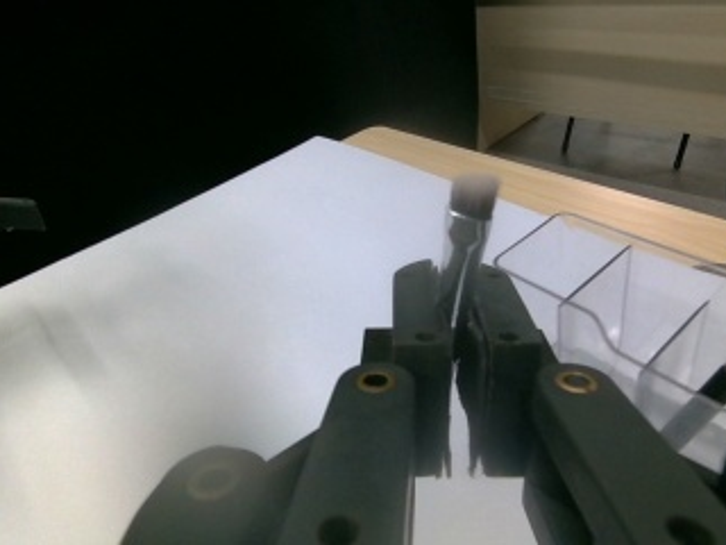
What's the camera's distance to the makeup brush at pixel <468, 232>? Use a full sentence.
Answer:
The range from the camera to the makeup brush at pixel <468, 232> is 82 mm.
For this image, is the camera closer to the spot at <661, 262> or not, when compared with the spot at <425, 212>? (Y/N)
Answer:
Y
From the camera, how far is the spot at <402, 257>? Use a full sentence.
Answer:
The distance between the camera and the spot at <402, 257> comes out to 440 mm.
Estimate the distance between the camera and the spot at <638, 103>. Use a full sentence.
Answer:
The distance between the camera and the spot at <638, 103> comes out to 1342 mm.
